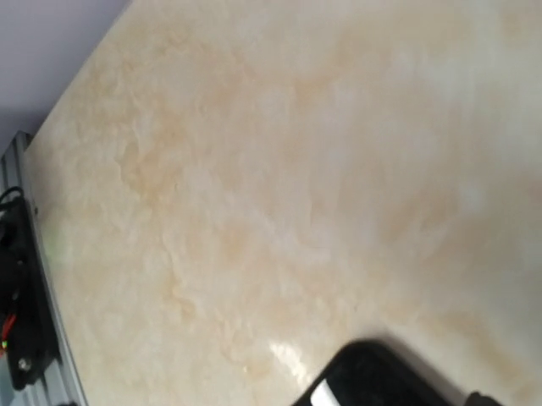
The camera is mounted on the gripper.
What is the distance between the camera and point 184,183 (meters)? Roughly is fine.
0.29 m.

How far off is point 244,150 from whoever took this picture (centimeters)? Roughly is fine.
27 cm.

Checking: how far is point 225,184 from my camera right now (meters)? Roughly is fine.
0.27 m.

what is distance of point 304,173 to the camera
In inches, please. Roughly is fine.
9 in.

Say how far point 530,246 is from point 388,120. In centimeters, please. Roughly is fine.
9 cm.

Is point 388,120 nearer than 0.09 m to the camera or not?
No.

